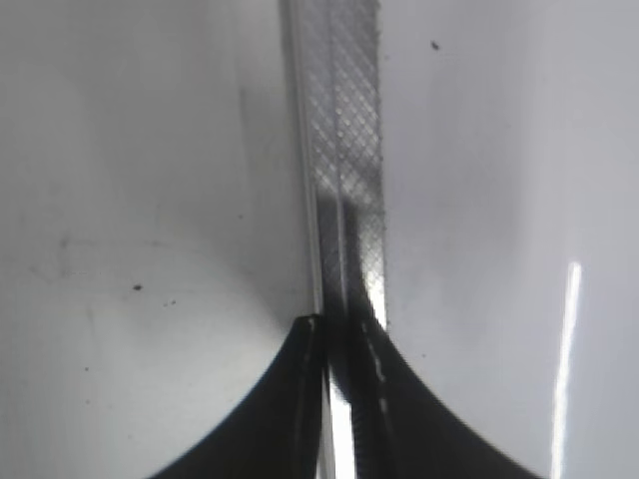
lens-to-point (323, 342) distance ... 0.114m
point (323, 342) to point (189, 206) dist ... 0.044m
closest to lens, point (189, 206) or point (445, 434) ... point (445, 434)
